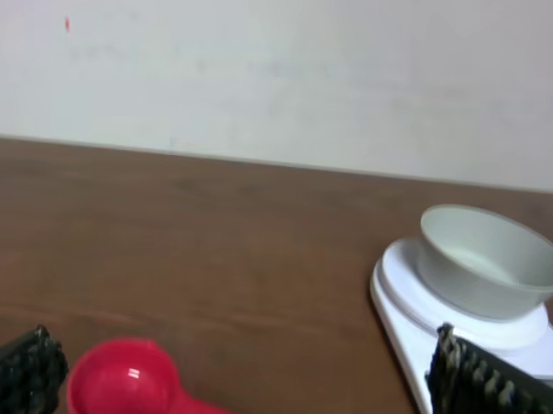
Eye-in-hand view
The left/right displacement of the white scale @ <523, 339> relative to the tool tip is 223 mm to the right.
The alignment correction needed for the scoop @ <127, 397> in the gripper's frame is 75 mm to the left and 134 mm down.
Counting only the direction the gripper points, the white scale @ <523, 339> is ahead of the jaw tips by 172 mm.
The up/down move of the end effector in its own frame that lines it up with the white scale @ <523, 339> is 157 mm down.
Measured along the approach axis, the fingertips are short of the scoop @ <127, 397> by 97 mm.
